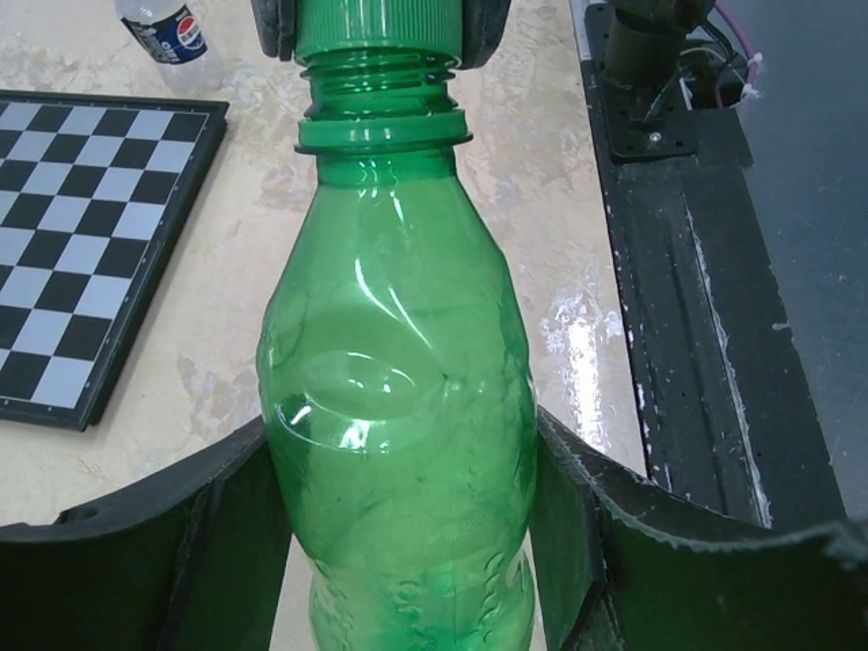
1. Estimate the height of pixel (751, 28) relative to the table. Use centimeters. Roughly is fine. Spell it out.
Zero centimetres.
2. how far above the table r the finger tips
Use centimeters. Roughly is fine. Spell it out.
Twenty-one centimetres.
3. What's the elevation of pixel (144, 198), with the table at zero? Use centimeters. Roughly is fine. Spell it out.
Two centimetres.
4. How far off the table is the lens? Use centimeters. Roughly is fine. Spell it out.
Thirty-six centimetres.
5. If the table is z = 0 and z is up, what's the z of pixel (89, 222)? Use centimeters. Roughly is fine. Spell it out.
Two centimetres.
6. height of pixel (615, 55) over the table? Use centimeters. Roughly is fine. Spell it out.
Four centimetres.
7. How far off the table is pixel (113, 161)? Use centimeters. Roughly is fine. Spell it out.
Two centimetres.
